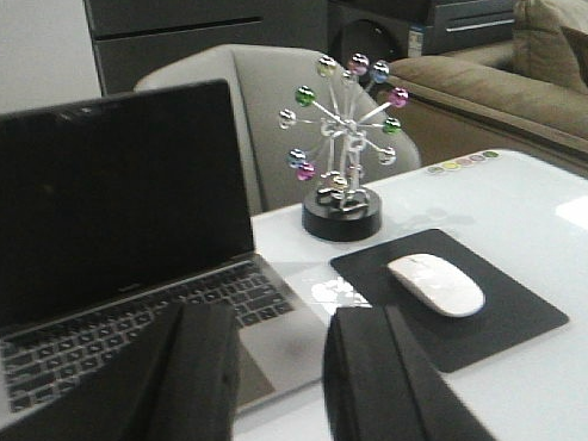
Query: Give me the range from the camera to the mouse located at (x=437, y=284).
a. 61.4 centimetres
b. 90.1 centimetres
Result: a
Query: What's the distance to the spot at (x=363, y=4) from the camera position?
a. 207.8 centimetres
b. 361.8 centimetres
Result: a
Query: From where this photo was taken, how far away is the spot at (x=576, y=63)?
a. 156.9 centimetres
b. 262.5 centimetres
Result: a
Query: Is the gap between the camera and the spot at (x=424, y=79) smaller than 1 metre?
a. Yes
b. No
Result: b
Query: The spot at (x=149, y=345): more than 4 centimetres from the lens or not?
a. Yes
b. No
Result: a
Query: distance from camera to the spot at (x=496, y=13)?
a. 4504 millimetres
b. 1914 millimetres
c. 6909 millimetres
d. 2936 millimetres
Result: b
